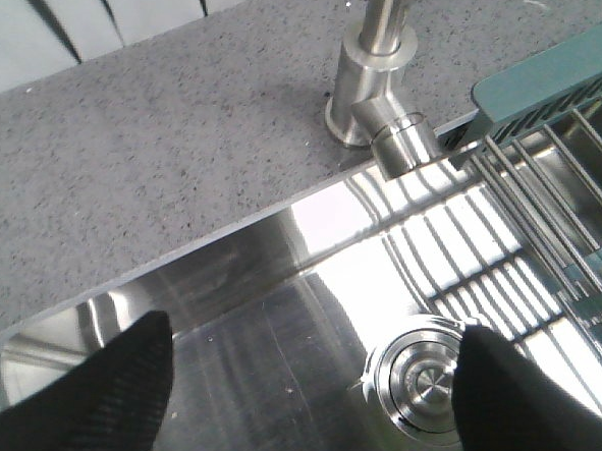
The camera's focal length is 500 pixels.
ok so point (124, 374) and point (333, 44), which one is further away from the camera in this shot Point (333, 44).
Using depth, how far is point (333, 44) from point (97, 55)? About 18.2 centimeters.
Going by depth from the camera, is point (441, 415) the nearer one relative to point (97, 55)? No.
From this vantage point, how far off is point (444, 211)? About 56.4 centimeters.
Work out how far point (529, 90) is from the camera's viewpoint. About 39.9 centimeters.
